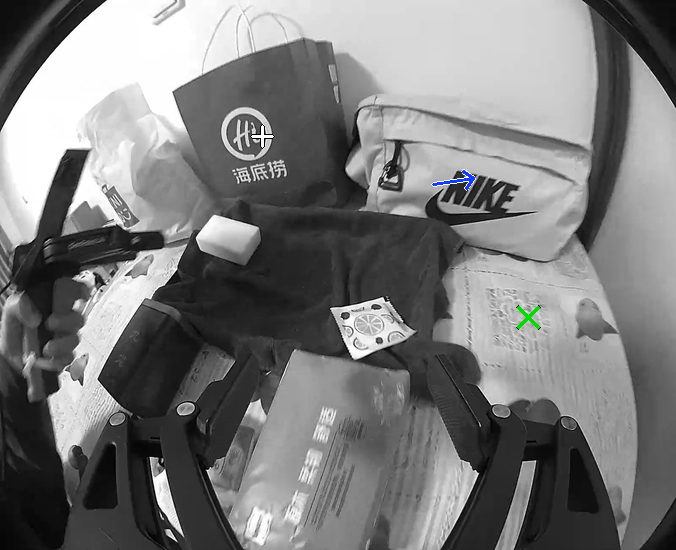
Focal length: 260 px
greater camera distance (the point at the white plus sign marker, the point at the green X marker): point at the white plus sign marker
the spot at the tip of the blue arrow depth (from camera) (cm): 25.3
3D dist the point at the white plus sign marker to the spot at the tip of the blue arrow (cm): 28.1
